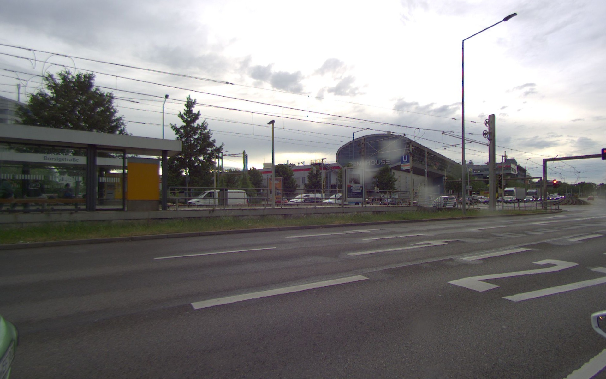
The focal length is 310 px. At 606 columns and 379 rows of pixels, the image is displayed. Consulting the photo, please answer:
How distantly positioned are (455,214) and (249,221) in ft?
42.4

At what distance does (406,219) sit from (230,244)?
34.0 feet

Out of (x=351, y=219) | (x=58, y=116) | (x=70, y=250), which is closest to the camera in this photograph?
(x=70, y=250)

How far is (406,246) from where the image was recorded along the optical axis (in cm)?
829

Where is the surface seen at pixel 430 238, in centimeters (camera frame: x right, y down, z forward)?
(388, 139, 965)

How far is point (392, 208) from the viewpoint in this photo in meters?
19.1

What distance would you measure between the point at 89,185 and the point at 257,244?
22.6 feet

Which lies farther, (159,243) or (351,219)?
(351,219)

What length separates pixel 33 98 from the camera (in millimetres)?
26074

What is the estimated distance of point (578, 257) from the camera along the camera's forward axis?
718cm

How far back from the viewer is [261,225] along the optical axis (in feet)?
38.2

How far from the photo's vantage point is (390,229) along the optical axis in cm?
1200

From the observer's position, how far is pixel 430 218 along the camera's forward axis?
16.8 meters

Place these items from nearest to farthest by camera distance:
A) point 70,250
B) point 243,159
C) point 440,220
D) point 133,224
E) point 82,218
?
1. point 70,250
2. point 82,218
3. point 133,224
4. point 440,220
5. point 243,159

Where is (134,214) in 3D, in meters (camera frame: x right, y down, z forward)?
(-6.34, 0.81, 11.56)

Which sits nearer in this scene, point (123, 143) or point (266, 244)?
point (266, 244)

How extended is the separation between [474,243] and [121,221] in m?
11.6

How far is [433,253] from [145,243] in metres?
7.41

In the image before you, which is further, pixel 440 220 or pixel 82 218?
pixel 440 220

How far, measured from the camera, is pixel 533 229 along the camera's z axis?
12261 millimetres

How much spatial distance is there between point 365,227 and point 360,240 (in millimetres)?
3519

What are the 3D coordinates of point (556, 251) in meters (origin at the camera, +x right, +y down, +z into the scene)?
(6.32, 1.45, 7.80)

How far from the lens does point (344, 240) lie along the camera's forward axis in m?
9.24
